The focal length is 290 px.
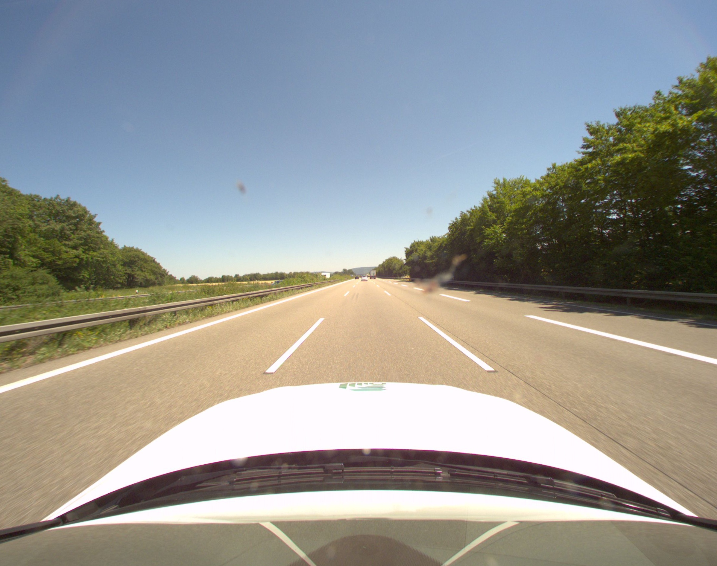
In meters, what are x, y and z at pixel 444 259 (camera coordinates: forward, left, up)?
(45.71, -13.59, 3.73)

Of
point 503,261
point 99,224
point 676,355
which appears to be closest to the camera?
point 676,355

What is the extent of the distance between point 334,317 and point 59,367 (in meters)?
7.05

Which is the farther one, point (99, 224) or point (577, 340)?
point (99, 224)

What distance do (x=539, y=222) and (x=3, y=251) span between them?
4778 cm

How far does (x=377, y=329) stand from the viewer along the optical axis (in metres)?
8.27

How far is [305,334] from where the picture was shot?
767 cm

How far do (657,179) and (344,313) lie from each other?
12910 millimetres

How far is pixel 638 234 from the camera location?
13255 mm

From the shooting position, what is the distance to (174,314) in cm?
1055

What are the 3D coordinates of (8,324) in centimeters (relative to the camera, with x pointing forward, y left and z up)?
(621, 744, -87)

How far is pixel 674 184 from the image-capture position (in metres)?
11.1

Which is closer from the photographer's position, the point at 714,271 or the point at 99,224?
the point at 714,271

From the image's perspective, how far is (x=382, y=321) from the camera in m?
9.69

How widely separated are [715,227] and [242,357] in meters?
16.4

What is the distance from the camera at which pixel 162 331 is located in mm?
8553

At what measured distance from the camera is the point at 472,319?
976 cm

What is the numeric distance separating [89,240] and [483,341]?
76.2 metres

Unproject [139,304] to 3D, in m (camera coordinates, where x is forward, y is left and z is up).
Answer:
(9.59, 7.21, -0.70)

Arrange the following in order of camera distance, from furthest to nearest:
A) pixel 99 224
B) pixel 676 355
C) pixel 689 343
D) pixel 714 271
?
pixel 99 224
pixel 714 271
pixel 689 343
pixel 676 355

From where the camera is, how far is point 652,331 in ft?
23.9

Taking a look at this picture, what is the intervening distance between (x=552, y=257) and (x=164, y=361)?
2351 centimetres
